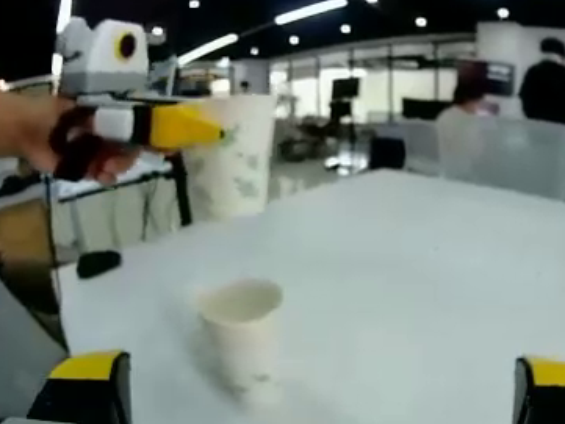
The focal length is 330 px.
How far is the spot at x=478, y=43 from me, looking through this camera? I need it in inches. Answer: 155.0in
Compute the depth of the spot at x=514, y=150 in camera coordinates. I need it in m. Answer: 0.921m
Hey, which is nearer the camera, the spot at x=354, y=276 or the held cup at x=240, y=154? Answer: the held cup at x=240, y=154
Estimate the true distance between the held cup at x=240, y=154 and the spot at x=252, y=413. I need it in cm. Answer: 22.7cm
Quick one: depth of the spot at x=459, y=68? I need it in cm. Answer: 250.0cm
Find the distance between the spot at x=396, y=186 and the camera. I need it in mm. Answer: 1031mm
